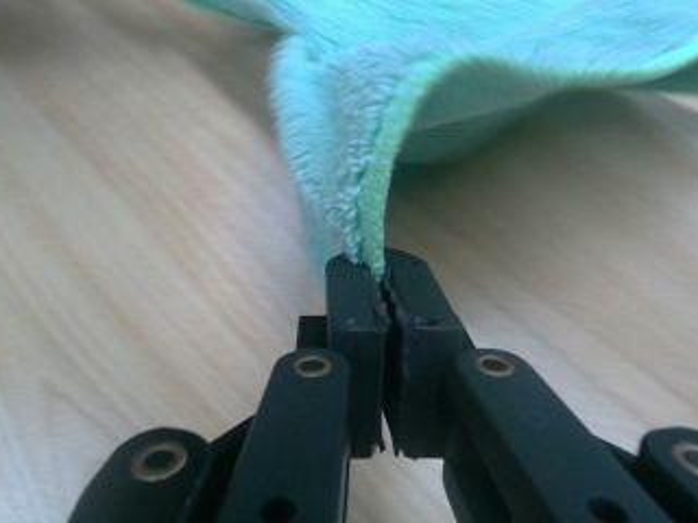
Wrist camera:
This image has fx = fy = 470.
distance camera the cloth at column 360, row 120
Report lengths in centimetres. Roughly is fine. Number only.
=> 13
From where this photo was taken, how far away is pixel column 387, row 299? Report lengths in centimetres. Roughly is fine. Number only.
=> 9
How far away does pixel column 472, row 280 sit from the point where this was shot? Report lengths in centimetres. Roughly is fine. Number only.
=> 16
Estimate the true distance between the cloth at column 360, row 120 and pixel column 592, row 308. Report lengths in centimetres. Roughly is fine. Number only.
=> 9
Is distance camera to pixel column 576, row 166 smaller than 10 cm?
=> Nope.
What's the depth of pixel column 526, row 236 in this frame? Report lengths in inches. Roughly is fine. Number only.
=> 7
